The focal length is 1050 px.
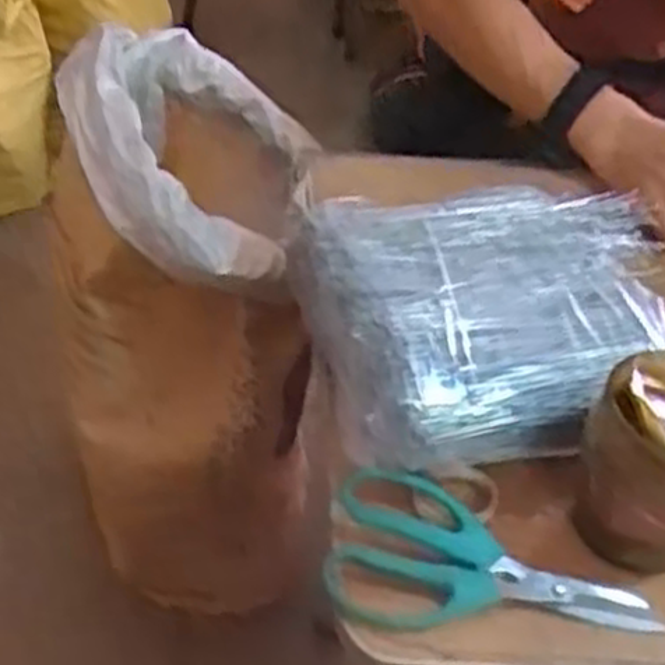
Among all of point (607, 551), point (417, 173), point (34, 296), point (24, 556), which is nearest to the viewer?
point (607, 551)

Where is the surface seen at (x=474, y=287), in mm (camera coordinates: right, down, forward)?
(89, -30, 696)

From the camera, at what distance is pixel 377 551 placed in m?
0.60

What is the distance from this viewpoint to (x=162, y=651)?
1.21m

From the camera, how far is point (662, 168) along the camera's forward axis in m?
0.86

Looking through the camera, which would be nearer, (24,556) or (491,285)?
(491,285)

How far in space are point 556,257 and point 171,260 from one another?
38.6 centimetres

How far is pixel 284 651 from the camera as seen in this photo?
1.19m

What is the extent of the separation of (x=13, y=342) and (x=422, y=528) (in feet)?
3.81

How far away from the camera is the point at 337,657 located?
3.831ft

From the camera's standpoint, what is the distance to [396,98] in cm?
196.6

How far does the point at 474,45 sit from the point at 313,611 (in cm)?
64.4

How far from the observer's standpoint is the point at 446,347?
64.5 cm

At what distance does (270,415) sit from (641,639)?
51.3 centimetres

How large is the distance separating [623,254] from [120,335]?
1.693 feet

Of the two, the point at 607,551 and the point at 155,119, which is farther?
the point at 155,119

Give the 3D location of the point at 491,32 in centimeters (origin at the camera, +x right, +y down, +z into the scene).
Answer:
(13.4, -26.1, 93.3)

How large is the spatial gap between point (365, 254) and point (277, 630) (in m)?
0.64

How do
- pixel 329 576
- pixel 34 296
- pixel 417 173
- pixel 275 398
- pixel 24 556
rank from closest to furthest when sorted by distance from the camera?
pixel 329 576
pixel 417 173
pixel 275 398
pixel 24 556
pixel 34 296

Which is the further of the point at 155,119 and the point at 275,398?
the point at 155,119

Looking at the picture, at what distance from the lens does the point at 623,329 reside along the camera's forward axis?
2.255ft

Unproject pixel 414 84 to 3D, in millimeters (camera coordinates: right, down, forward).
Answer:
(143, -454, 1945)

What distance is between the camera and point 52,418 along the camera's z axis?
1502 millimetres
